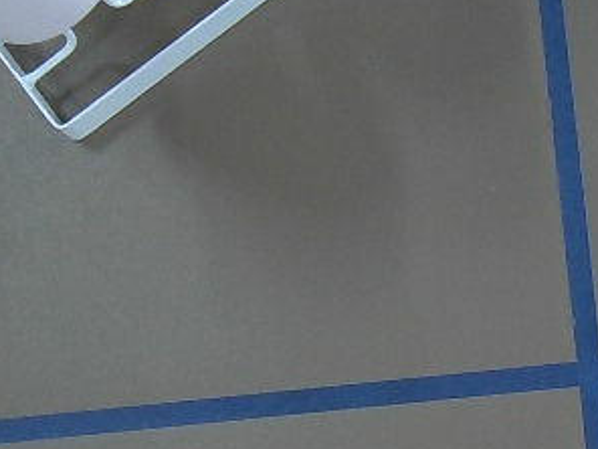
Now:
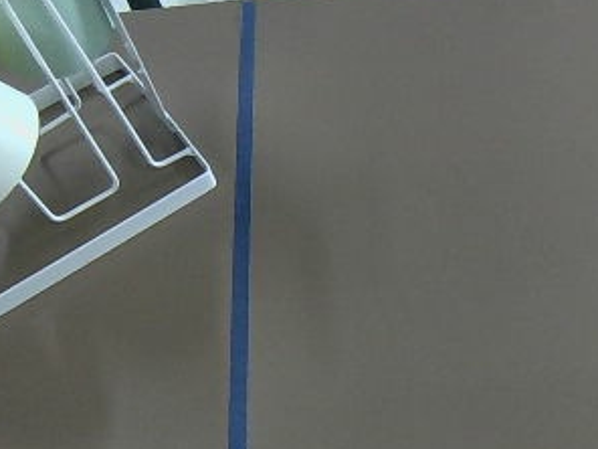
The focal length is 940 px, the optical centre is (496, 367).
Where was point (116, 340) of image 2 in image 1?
[389, 67]
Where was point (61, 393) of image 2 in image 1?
[329, 143]
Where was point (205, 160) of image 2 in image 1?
out of view
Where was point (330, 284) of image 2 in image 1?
out of view
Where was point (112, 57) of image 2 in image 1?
out of view
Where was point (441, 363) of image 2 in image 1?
out of view
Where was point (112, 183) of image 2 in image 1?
out of view
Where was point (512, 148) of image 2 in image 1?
out of view
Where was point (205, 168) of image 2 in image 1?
out of view
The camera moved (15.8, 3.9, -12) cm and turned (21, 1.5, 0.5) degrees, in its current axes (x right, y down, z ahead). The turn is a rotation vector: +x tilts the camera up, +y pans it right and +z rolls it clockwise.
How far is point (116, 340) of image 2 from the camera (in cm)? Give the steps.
Same point in image 1: (389, 67)
Lens distortion: small
Corrected for the turn = (389, 67) rotated by (-21, -1.5, -0.5) degrees = (368, 422)
Parallax in x = 368 - 116 = 252 px
Pixels from centre = 368 - 496 = -128 px
Depth = (focal length · move right - pixels from centre · move ahead) / parallax = (940 · 15.8 - (-128) · (-12)) / 252 = (14852 - 1536) / 252 = 13316 / 252 = 52.8 cm
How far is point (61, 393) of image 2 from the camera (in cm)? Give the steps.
Same point in image 1: (329, 143)
Lens distortion: small
Corrected for the turn = (329, 143) rotated by (-21, -1.5, -0.5) degrees = (306, 494)
Parallax in x = 306 - 61 = 245 px
Pixels from centre = 306 - 496 = -190 px
Depth = (focal length · move right - pixels from centre · move ahead) / parallax = (940 · 15.8 - (-190) · (-12)) / 245 = (14852 - 2280) / 245 = 12572 / 245 = 51.3 cm
